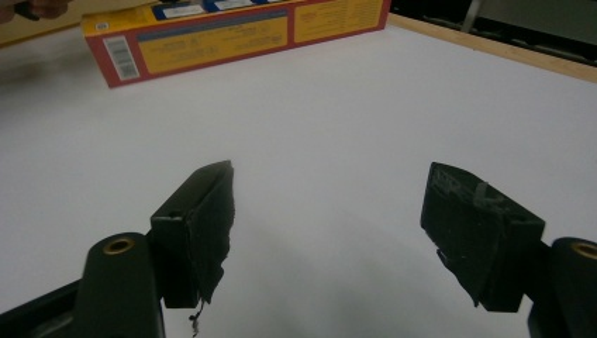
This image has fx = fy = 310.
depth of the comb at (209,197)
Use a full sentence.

There isn't a comb in this view.

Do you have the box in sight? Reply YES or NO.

YES

